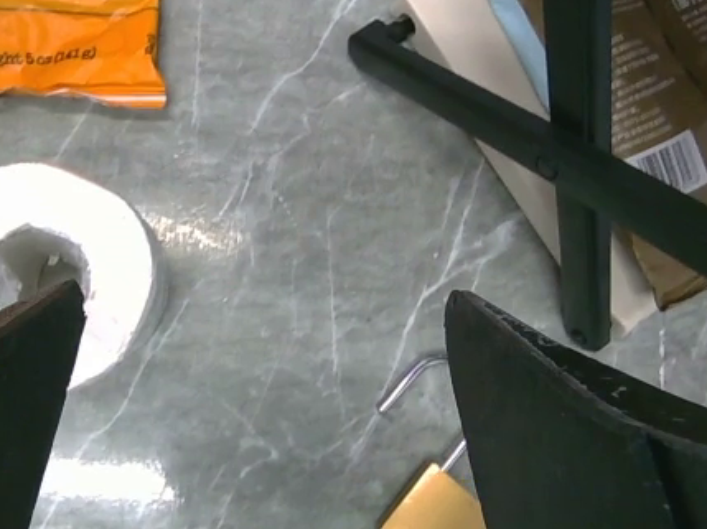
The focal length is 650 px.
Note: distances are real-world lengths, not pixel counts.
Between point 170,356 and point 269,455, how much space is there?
8.0cm

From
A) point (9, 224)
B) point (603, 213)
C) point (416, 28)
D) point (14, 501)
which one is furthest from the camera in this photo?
point (416, 28)

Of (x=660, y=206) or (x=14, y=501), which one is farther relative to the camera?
(x=660, y=206)

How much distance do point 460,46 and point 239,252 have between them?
0.180m

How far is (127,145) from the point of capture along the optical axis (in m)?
0.366

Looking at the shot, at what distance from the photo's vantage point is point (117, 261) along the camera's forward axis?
271mm

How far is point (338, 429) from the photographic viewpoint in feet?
1.262

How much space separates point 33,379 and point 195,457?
0.264 meters

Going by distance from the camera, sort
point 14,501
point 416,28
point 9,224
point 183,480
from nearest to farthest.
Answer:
point 14,501 < point 9,224 < point 183,480 < point 416,28

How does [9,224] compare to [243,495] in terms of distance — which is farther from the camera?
[243,495]

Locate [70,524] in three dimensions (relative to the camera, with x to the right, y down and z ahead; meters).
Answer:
(-0.155, 0.143, 0.347)

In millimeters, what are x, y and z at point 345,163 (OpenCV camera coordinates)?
(-5, -62, 396)

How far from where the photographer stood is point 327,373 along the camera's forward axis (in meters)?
0.385

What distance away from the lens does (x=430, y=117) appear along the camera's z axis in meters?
0.412

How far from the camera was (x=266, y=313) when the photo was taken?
1.243 ft

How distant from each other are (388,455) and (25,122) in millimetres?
288

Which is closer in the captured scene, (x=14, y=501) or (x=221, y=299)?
(x=14, y=501)

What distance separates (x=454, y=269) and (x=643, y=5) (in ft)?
0.630

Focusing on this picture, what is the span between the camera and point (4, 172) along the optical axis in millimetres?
263

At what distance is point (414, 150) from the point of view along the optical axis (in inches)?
16.05

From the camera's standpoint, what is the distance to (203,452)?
366 mm

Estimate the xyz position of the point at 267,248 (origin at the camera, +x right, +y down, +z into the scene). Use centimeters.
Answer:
(-5.1, -1.0, 38.2)

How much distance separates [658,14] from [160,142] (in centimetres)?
30.7
